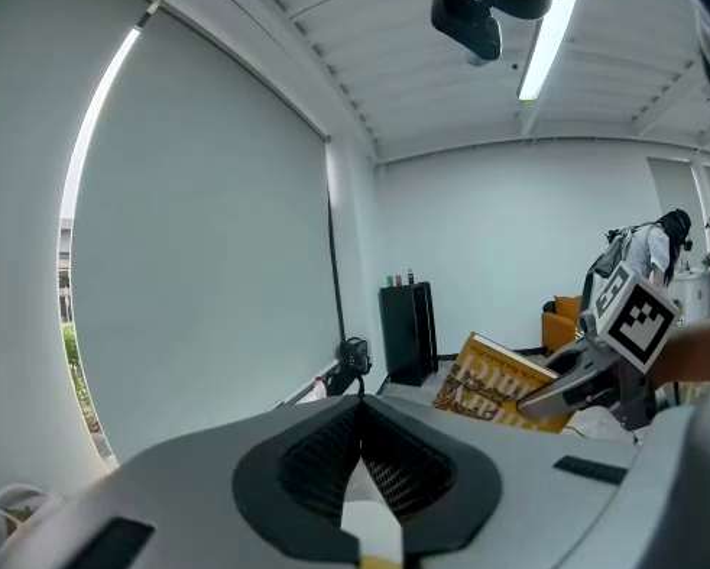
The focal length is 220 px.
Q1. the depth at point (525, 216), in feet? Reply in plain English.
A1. Point (525, 216) sits about 7 feet away.

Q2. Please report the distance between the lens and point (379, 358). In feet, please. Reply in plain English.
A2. 7 feet, roughly.

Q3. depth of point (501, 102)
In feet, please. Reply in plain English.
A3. Roughly 5 feet from the viewpoint.

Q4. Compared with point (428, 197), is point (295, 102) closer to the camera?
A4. Yes

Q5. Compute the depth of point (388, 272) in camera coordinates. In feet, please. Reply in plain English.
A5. About 8 feet.

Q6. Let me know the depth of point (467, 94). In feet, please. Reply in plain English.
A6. Depth: 5 feet.

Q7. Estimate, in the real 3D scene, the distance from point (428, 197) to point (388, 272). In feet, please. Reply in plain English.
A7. Estimated: 3 feet.

